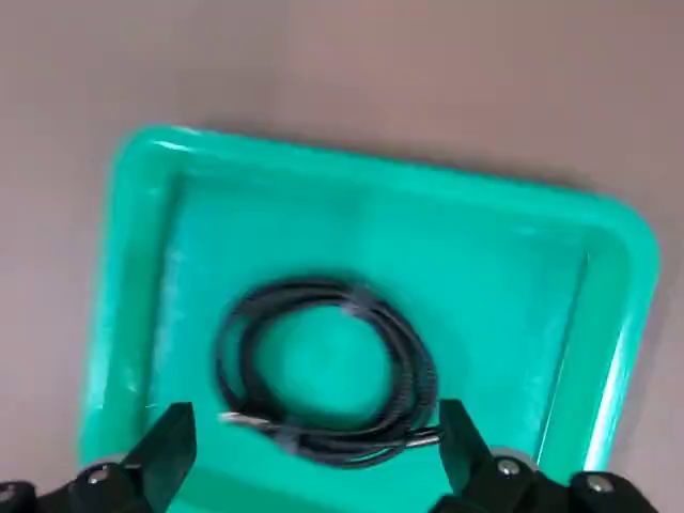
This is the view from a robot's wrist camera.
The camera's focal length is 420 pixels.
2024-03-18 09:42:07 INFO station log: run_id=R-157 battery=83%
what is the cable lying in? a green tray
Tell me the distance from the viewpoint to the green tray at pixel (513, 278). Tell me briefly. Approximately 26.9 cm.
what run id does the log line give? R-157
What's the depth to pixel (392, 154)? Tell me briefly. Pixel (392, 154) sits about 27.7 cm away.
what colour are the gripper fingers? the gripper fingers are black.
Pixel (59, 424) — depth? Tell me briefly. It's about 33.4 cm away.
How far off is pixel (320, 261) from whoever took this picture? Tell me briefly. It's about 29.0 cm away.
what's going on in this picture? a coiled black cable lies in a green tray on a plain surface, with two black gripper fingers reaching in from the bottom edge.
